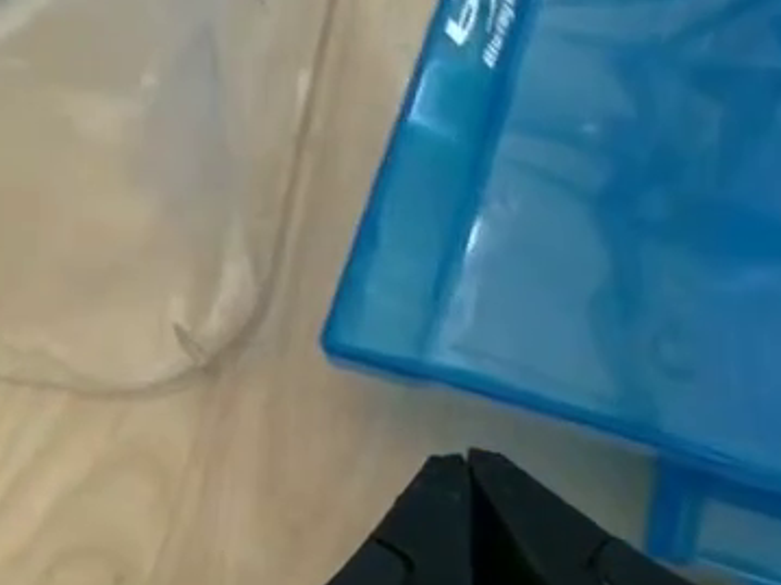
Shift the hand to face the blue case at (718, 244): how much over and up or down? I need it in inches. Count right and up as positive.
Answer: (+2.3, +1.0)
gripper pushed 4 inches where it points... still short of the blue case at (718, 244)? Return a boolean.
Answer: false
